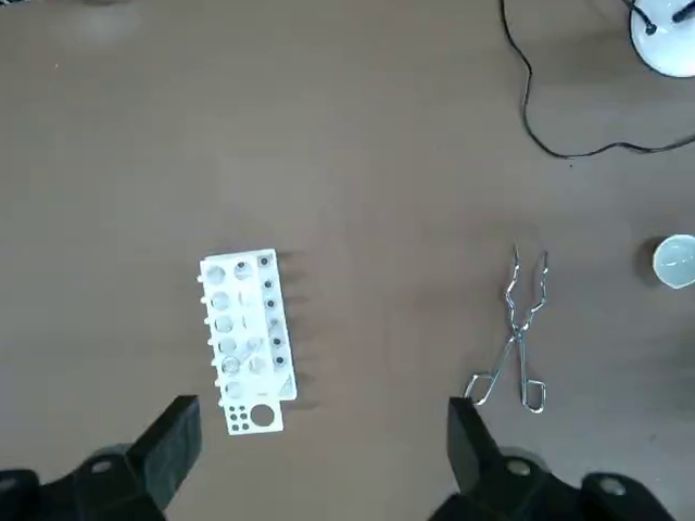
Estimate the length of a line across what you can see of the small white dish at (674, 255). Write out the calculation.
Physical size ≈ 6.7 cm
Edge pixels: (673, 236), (673, 288)
Apparent size = 288 − 236 = 52 px
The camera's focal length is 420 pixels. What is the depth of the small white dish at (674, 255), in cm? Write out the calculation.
Distance from the camera = focal length × physical size / apparent size = 420 × 6.7 / 52 = 54.1 cm
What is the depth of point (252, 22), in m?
0.556
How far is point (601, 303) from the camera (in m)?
0.570
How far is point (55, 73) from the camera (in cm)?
58.4
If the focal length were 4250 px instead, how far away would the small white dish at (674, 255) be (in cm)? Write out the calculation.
Distance from the camera = focal length × physical size / apparent size = 4250 × 6.7 / 52 = 547.6 cm
